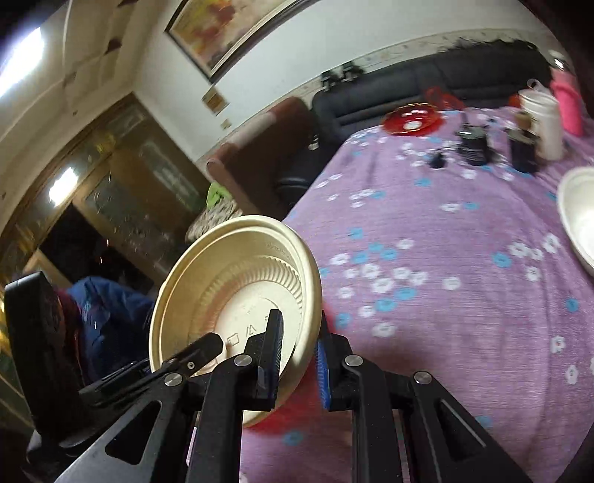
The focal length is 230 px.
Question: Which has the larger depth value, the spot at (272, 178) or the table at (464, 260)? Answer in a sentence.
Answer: Checking the spot at (272, 178) against the table at (464, 260), the farther from the camera turns out to be the spot at (272, 178).

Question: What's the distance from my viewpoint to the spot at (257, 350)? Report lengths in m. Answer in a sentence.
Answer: The spot at (257, 350) lies at roughly 0.088 metres from the camera.

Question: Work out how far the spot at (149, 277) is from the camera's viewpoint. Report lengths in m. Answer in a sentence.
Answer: The z-distance from the camera to the spot at (149, 277) is 2.629 metres.

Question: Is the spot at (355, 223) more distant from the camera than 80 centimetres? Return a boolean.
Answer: False

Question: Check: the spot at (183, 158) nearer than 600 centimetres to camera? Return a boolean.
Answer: True

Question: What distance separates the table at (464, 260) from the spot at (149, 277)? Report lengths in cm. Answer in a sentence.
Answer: The vector from the table at (464, 260) to the spot at (149, 277) has a length of 324.1 centimetres.

